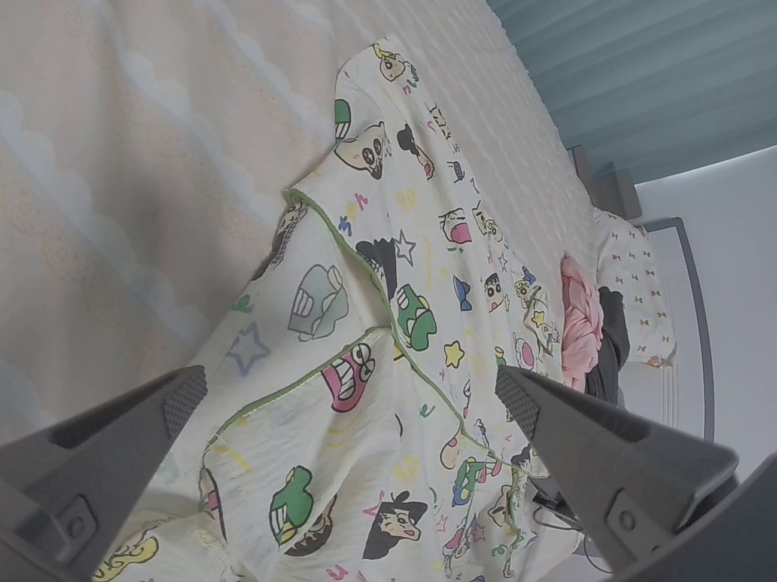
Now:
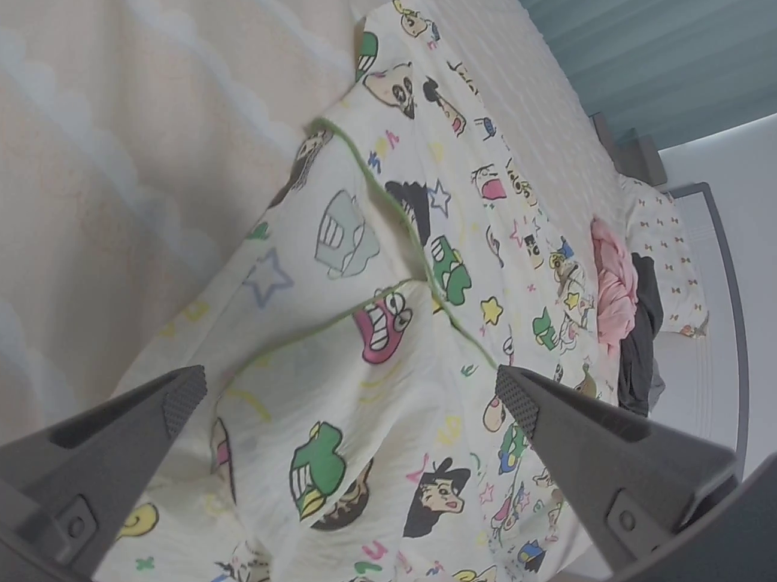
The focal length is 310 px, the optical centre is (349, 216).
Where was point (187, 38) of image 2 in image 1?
[179, 109]
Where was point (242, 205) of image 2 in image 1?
[228, 278]
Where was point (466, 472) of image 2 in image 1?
[422, 505]
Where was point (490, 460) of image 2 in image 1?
[445, 495]
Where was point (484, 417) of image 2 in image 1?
[441, 455]
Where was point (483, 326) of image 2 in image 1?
[444, 370]
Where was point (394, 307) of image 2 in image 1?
[360, 358]
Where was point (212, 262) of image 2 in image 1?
[201, 333]
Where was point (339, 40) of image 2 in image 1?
[324, 103]
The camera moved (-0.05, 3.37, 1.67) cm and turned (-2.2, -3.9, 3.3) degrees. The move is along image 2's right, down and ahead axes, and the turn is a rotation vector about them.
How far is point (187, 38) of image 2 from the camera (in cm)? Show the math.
Match in image 1: (179, 109)
Lens distortion: too large to triangulate
Depth by eye: about 13.4 cm
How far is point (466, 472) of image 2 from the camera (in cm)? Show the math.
Match in image 1: (422, 505)
Lens distortion: too large to triangulate
Depth by eye: about 17.6 cm
